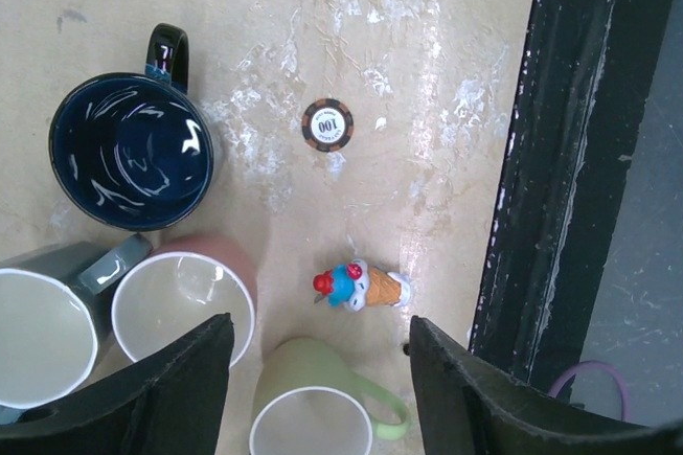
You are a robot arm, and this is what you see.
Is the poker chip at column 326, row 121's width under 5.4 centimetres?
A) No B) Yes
B

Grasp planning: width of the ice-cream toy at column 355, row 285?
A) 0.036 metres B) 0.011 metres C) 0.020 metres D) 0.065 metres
A

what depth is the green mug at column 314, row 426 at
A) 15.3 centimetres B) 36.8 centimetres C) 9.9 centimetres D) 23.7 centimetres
B

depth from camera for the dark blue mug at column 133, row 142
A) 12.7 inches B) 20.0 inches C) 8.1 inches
A

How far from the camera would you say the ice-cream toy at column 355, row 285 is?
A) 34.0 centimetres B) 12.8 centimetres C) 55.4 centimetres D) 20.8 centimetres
A

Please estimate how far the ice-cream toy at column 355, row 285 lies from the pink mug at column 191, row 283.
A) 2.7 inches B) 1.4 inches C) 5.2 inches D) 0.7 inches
C

